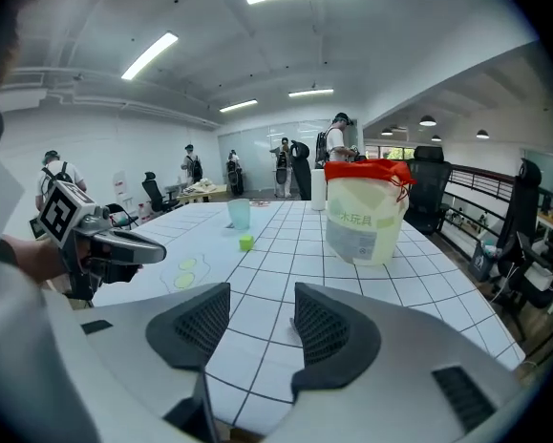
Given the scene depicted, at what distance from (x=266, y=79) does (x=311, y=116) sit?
6.181 ft

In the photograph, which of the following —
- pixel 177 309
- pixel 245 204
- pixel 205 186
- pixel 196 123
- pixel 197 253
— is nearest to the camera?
pixel 177 309

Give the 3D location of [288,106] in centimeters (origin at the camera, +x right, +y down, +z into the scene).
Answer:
(50.5, -392.3, 411.1)

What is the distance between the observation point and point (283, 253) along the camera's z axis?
35.4cm

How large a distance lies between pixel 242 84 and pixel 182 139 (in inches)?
100.98

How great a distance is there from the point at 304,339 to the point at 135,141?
170.83 inches

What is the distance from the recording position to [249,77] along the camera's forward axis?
3.042 m

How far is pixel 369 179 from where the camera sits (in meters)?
0.220

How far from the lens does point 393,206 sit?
224 mm

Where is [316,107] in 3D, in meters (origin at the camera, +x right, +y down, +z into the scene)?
(1.425, -3.772, 3.967)

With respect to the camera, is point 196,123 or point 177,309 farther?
point 196,123

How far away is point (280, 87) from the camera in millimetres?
3658

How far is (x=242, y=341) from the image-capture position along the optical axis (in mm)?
163

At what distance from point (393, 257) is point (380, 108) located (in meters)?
4.514

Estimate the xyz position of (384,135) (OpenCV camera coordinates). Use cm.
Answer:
(369.5, -280.5, 381.1)

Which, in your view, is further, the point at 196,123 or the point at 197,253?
the point at 196,123

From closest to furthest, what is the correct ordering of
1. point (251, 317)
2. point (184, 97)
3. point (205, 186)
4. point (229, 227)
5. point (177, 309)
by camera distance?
point (177, 309), point (251, 317), point (229, 227), point (205, 186), point (184, 97)

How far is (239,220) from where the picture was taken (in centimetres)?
47.5

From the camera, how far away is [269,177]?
198.99 inches

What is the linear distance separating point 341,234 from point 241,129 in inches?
228.04

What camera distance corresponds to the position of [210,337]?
0.074 meters

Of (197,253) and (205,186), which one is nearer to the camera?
(197,253)

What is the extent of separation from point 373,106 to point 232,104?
168.05 inches
